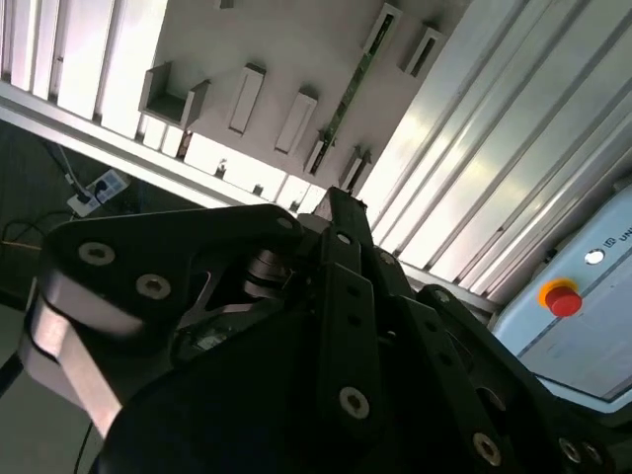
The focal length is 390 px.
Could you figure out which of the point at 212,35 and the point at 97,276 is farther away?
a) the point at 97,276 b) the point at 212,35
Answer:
b
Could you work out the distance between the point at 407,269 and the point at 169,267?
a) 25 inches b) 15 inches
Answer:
b
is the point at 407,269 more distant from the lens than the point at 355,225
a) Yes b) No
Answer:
a
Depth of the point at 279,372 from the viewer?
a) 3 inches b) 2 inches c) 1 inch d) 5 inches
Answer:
a
